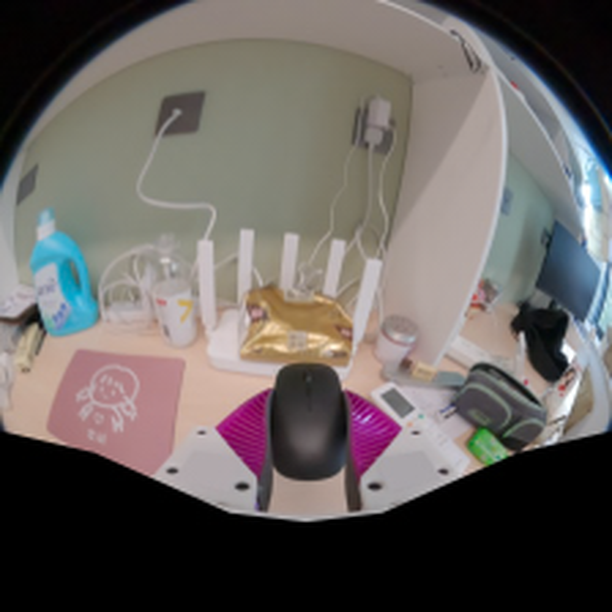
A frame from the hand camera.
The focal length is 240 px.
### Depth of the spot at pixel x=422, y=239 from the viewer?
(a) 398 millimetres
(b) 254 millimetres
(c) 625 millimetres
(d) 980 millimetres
a

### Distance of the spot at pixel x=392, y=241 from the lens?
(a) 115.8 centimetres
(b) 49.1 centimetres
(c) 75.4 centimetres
b

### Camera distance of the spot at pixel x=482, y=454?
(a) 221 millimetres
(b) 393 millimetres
a

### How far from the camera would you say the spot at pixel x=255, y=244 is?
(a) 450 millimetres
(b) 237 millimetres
a

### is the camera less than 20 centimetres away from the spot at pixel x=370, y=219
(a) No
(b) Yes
a

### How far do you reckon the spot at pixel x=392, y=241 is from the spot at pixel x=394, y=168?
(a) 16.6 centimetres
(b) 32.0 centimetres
a

